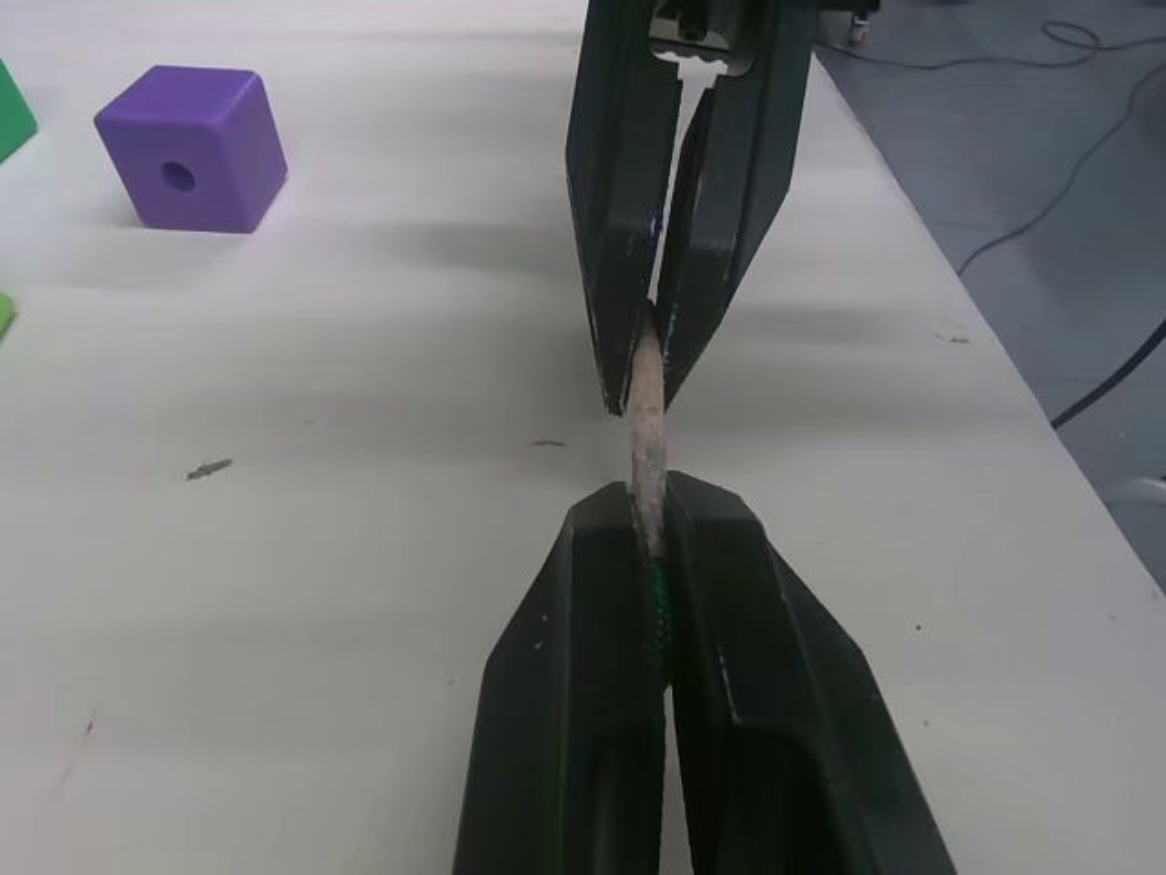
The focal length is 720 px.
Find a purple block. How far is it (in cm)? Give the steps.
Location: (192, 146)
Edge pixels: (191, 66), (191, 230)
Size in the image = 230 − 66 = 164 px
Actual size ≈ 3.9 cm
Distance = focal length × actual size / size in the image = 720 × 3.9 / 164 = 17.1 cm
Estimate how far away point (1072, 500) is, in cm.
13.2
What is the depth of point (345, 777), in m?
0.10
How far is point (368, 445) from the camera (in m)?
0.13
